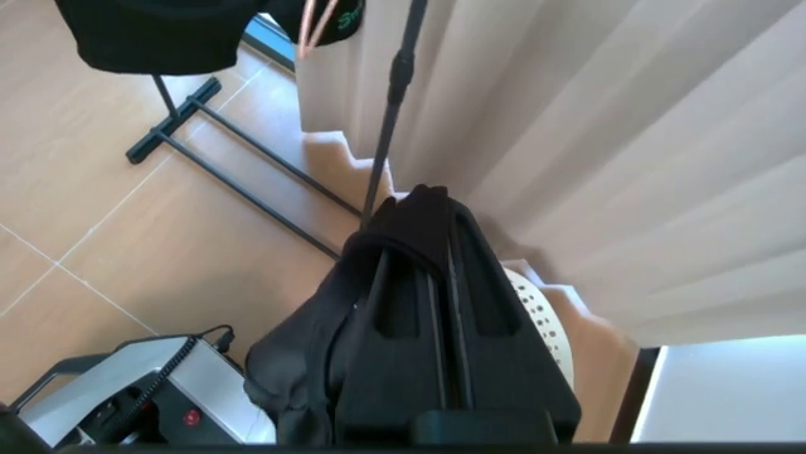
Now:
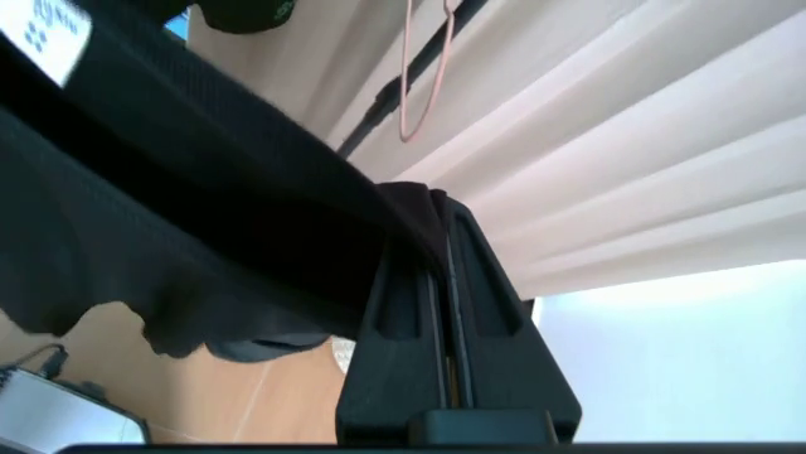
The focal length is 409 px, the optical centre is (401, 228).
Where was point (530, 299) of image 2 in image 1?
[656, 347]
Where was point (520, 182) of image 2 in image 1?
[606, 187]
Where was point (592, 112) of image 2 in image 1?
[671, 88]
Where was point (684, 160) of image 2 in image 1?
out of view
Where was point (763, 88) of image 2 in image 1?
out of view
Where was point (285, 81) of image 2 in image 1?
[372, 94]
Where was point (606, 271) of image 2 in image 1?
[750, 315]
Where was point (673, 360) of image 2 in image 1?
out of view
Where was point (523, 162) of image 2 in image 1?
[603, 160]
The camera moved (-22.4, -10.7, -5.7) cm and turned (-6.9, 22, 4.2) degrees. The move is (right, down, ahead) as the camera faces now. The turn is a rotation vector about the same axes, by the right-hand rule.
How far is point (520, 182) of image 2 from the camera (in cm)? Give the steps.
Same point in image 1: (606, 187)
Lens distortion: small
Corrected for the turn = (606, 187) rotated by (6.9, -22, -4.2) degrees = (431, 134)
Disparity in x = 431 - 520 = -89 px
Pixels from centre = 431 - 401 = 30 px
Depth = (focal length · move right - pixels from centre · move ahead) / disparity = (409 · (-22.4) - 30 · (-5.7)) / (-89) = (-9161.6 - (-171)) / (-89) = -8990.6 / (-89) = 101.0 cm
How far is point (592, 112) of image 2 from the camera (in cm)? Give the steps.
Same point in image 1: (671, 88)
Lens distortion: small
Corrected for the turn = (671, 88) rotated by (6.9, -22, -4.2) degrees = (480, 44)
Disparity in x = 480 - 592 = -112 px
Pixels from centre = 480 - 401 = 79 px
Depth = (focal length · move right - pixels from centre · move ahead) / disparity = (409 · (-22.4) - 79 · (-5.7)) / (-112) = (-9161.6 - (-450.3)) / (-112) = -8711.3 / (-112) = 77.8 cm
